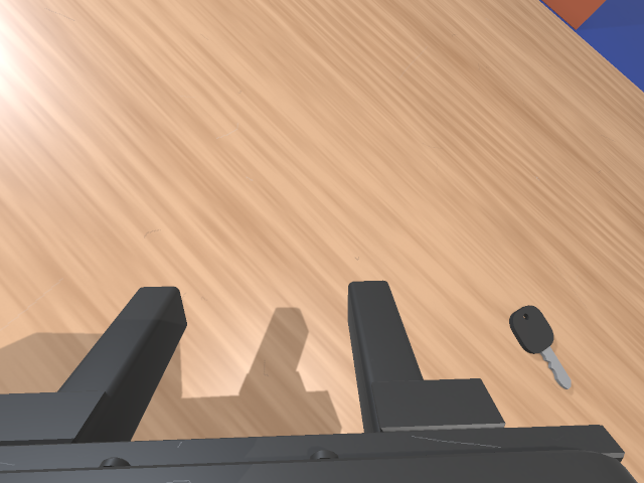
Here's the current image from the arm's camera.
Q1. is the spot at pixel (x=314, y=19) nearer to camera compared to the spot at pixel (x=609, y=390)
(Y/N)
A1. N

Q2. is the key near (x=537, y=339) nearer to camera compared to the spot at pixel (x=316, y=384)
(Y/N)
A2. N

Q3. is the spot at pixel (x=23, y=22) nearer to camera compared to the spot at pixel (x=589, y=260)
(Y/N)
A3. Y

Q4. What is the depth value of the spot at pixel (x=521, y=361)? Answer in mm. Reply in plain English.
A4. Looking through the camera, the spot at pixel (x=521, y=361) is about 209 millimeters away.

